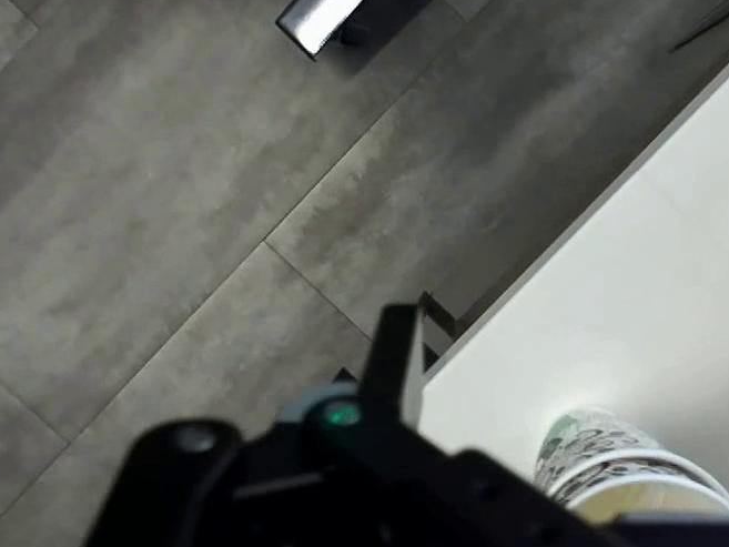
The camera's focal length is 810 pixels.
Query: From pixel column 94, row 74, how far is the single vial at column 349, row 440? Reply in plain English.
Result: I can't see the single vial here.
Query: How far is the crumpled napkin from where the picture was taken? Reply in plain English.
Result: I don't see any crumpled napkin in this image.
Query: Give me the depth of pixel column 591, row 467. Reply in plain English.
Result: Pixel column 591, row 467 sits about 12.0 inches away.
Query: please estimate depth for pixel column 398, row 80
Reply in plain English.
Result: It's 49.7 inches away.
Query: Where in the image do you see the nested cups, and how far from the camera (in inches)?
Result: column 611, row 462, 12.0 inches
